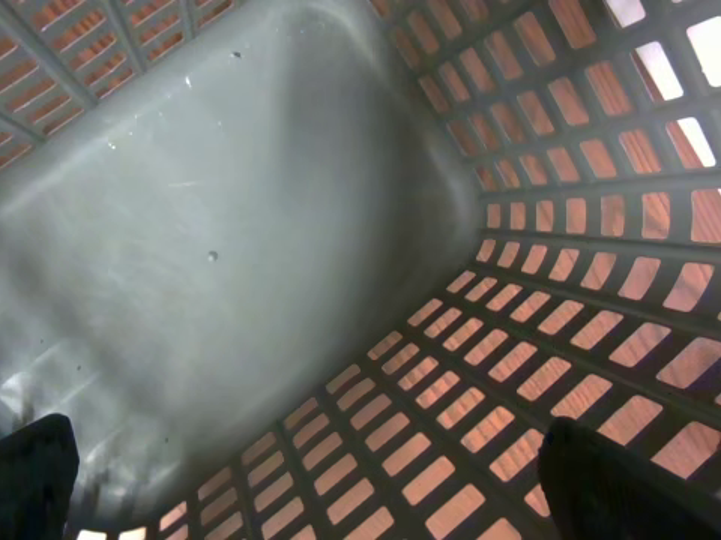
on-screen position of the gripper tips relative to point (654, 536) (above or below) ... above
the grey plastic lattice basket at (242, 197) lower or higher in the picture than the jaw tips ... higher
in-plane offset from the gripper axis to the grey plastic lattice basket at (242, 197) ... 4 cm left / 3 cm down
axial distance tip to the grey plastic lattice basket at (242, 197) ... 24 cm
